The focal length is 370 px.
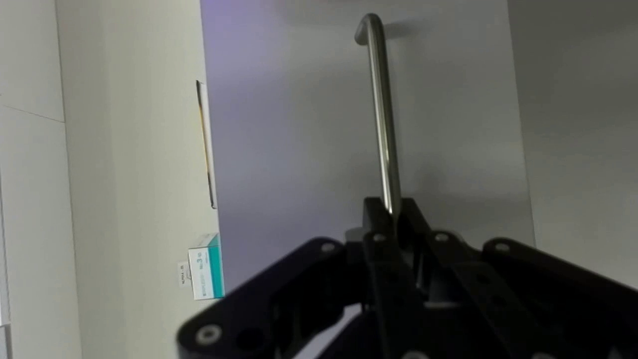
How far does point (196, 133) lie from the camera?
99.1 centimetres

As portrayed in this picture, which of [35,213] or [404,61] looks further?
[35,213]

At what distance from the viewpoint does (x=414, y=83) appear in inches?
7.00

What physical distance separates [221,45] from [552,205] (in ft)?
1.591

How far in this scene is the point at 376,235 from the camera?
0.421 feet

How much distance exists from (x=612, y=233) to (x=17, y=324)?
3.677ft

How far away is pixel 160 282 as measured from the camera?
978 mm

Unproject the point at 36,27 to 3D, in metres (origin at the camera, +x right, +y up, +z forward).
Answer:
(-0.728, 0.390, 0.932)

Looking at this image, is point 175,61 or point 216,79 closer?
point 216,79

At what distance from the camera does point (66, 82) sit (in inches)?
39.41

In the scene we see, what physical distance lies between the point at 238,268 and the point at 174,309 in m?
0.928

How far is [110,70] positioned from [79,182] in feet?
1.038

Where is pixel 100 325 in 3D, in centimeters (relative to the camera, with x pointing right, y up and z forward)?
(-59.2, -38.8, 97.8)

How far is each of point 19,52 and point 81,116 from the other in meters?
0.192

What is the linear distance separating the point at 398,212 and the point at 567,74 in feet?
1.614

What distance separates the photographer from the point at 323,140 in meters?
0.179

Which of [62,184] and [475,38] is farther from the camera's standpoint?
[62,184]

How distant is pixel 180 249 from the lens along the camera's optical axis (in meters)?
0.981

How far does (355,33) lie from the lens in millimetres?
184

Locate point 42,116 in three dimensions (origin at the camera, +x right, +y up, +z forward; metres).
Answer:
(-0.705, 0.160, 0.921)

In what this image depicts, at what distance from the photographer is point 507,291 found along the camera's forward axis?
9.2 centimetres
